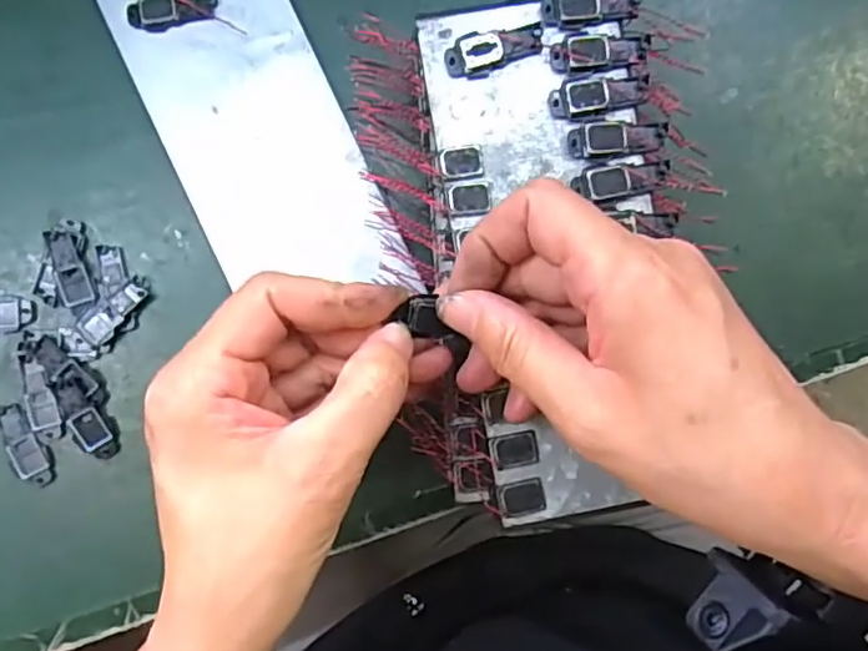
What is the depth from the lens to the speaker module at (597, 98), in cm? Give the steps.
Edges: (547, 103), (646, 90)
True size across the view ~ 3.9 cm
Size in pixels = sqrt((646 - 547)**2 + (103 - 90)**2) = 100 px
Focal length ~ 710 px
Distance from the camera = focal length * true size / size in pixels = 710 * 3.9 / 100 = 27.7 cm
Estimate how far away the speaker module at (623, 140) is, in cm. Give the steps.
Edges: (566, 139), (665, 139)
True size across the view ~ 3.9 cm
Size in pixels = 665 - 566 = 99 px
Distance from the camera = focal length * true size / size in pixels = 710 * 3.9 / 99 = 28.0 cm
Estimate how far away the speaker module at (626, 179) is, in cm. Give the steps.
Edges: (570, 187), (670, 173)
True size across the view ~ 3.9 cm
Size in pixels = sqrt((670 - 570)**2 + (187 - 173)**2) = 101 px
Distance from the camera = focal length * true size / size in pixels = 710 * 3.9 / 101 = 27.4 cm
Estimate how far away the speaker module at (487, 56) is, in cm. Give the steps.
Edges: (443, 61), (541, 37)
True size across the view ~ 4.0 cm
Size in pixels = sqrt((541 - 443)**2 + (61 - 37)**2) = 101 px
Distance from the camera = focal length * true size / size in pixels = 710 * 4.0 / 101 = 28.1 cm
